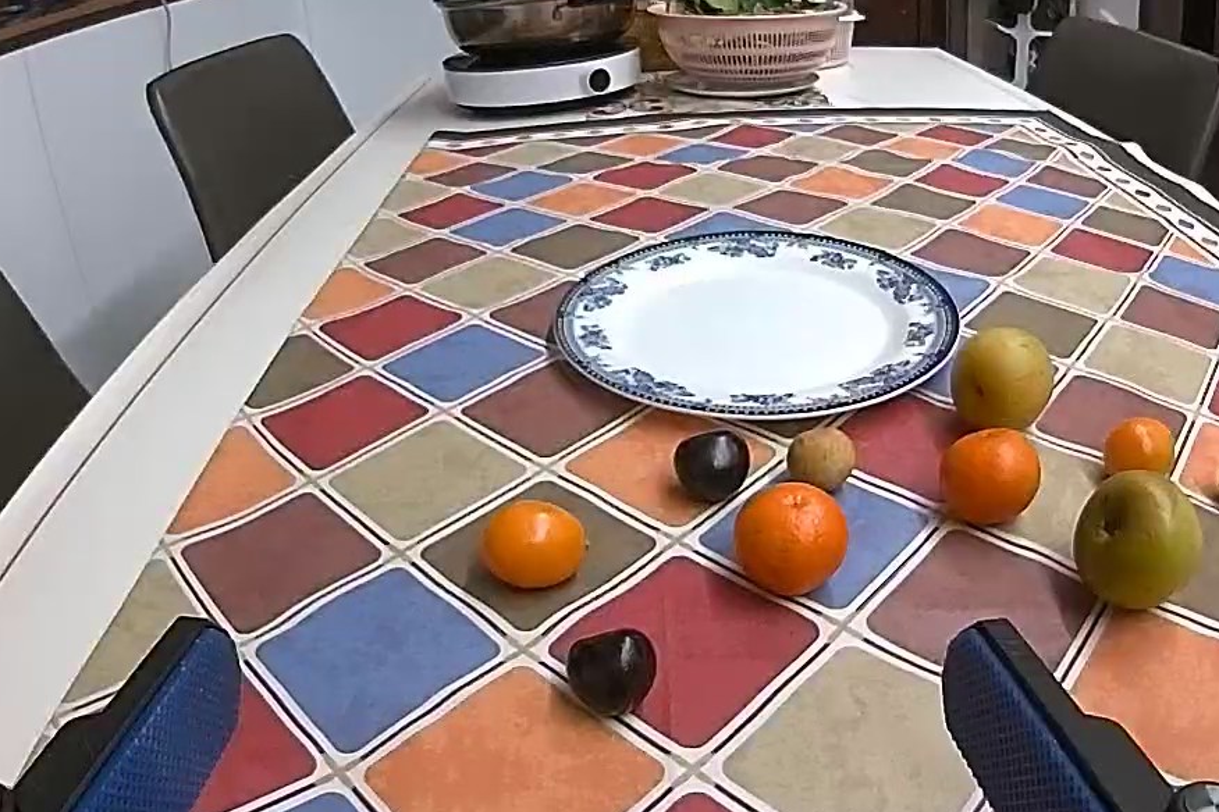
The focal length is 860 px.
### The small dark fruit seen at (612, 665) less wide than 5 centimetres?
yes

### Which is nearer to us in this shot, the small dark fruit seen at (612, 665) or the plate seen at (736, 320)?
the small dark fruit

